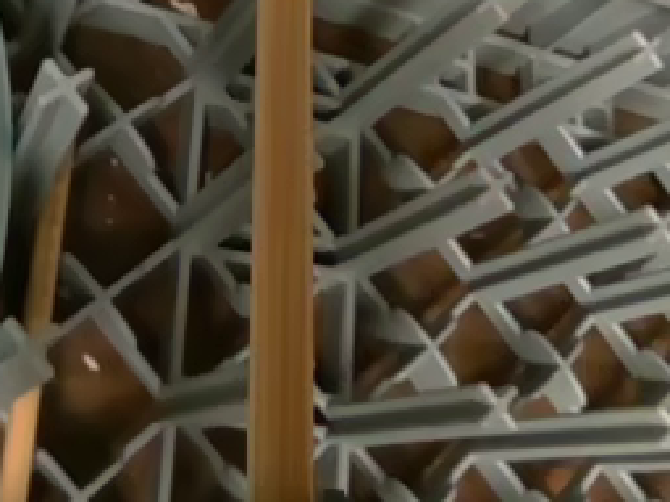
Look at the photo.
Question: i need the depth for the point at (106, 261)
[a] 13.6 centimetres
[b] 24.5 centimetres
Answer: b

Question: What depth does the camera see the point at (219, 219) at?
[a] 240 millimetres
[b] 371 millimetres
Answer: a

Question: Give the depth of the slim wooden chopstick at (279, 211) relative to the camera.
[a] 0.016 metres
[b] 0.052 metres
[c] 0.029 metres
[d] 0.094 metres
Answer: d

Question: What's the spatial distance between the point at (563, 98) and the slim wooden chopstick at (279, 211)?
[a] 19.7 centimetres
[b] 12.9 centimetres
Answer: a

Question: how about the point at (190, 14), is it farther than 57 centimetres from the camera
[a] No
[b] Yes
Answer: a

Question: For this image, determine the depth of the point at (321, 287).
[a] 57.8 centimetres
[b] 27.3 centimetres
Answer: b

